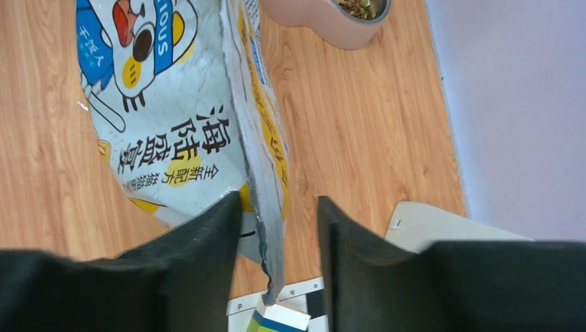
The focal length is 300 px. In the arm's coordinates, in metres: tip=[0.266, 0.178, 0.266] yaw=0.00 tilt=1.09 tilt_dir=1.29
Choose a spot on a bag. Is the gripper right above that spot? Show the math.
Bag: at (177, 89)
Going straight down, the gripper lands at: (195, 205)
Error right in the image ≈ -0.047 m
Error up in the image ≈ 0.065 m
Image right, in the arm's axes = (cos(yaw), sin(yaw)) = (cos(0.00), sin(0.00)) = (1.000, 0.000)
Image up, in the arm's axes = (-sin(yaw), cos(yaw)) = (0.000, 1.000)
Move = error right × image right + error up × image up = -0.047 × (1.000, 0.000) + 0.065 × (0.000, 1.000) = (-0.047, 0.065) m
Target = tip + move = (0.266, 0.178) + (-0.047, 0.065) = (0.219, 0.243) m
Length of the move = √((-0.047)² + 0.065²) = 0.080 m
Lined up (within 0.02 m)? 0.080 ≥ 0.02, so no
